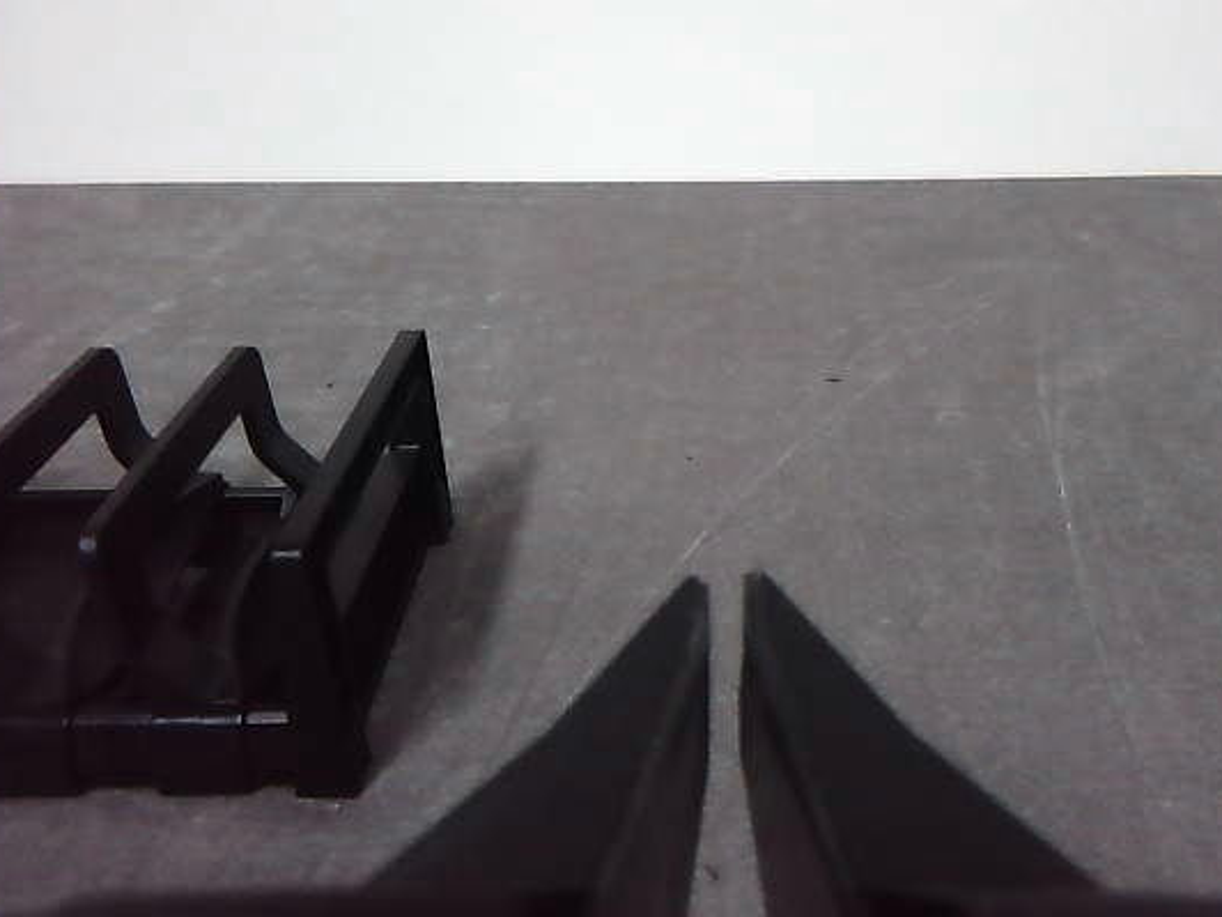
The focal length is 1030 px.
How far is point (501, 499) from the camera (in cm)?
38.5
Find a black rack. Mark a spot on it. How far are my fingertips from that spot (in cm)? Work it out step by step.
Where the fingertips would meet: at (729, 611), depth ~ 12.3 cm
Black rack: at (180, 630), depth ~ 26.9 cm
Ahead = object depth - fingertip depth = 26.9 - 12.3 = 14.6 cm
Right of the fingertips ~ -14.1 cm
Down from the fingertips ~ 4.0 cm
Straight-line distance = sqrt(ahead**2 + right**2 + down**2) = sqrt(14.6**2 + (-14.1)**2 + 4.0**2) = 20.7 cm
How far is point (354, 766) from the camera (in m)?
0.267
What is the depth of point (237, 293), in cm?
54.9
